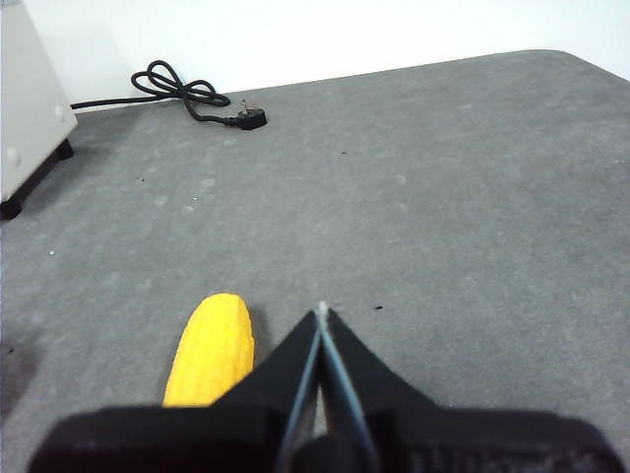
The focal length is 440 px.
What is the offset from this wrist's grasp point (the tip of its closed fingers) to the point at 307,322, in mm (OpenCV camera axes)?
(-4, -3, -16)

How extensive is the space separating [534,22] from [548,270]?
563 mm

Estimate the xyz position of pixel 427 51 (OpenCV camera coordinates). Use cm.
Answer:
(16.9, -29.6, 71.9)

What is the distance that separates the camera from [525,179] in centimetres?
40.2

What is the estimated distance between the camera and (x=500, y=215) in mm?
364

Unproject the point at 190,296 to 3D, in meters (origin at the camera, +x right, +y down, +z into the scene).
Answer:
(-0.096, 0.045, 0.324)

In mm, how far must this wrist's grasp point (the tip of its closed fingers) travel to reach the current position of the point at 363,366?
41

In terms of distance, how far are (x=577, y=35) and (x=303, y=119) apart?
0.482m

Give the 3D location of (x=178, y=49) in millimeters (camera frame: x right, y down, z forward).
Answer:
(-221, -284, 683)

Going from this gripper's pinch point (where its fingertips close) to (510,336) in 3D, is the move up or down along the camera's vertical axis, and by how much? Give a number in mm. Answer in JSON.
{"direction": "down", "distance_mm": 34}

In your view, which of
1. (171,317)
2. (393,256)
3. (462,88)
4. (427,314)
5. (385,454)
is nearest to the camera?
(385,454)

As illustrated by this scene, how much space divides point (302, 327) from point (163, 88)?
67.6 centimetres

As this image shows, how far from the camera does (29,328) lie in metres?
0.314

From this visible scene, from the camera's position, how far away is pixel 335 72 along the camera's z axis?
0.726 meters

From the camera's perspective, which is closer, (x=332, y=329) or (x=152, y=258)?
(x=332, y=329)

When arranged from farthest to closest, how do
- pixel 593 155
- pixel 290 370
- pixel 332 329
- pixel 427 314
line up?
pixel 593 155 → pixel 427 314 → pixel 332 329 → pixel 290 370

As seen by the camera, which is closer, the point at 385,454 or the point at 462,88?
the point at 385,454

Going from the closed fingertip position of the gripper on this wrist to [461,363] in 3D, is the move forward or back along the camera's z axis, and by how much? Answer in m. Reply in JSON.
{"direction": "forward", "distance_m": 0.118}

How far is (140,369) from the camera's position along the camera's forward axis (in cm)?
27.3

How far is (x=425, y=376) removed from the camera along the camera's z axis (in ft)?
0.810

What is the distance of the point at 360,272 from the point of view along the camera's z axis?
12.80 inches

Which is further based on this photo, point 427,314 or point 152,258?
point 152,258

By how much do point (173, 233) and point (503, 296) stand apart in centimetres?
27.5

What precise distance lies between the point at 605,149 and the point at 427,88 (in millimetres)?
269

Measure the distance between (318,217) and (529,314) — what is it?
0.187 metres

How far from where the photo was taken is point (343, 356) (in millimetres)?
99

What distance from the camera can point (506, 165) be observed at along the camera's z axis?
1.406ft
